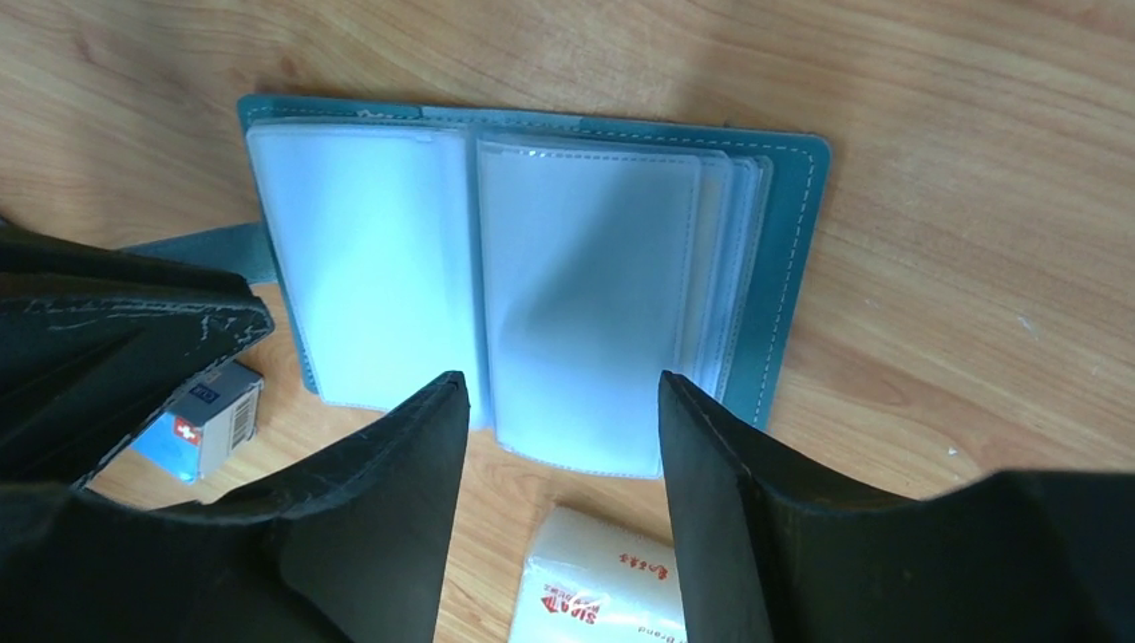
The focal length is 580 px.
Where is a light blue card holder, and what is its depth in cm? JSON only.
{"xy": [557, 253], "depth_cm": 14.3}
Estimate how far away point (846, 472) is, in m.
0.166
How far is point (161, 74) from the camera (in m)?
0.177
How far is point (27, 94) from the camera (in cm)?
19.8
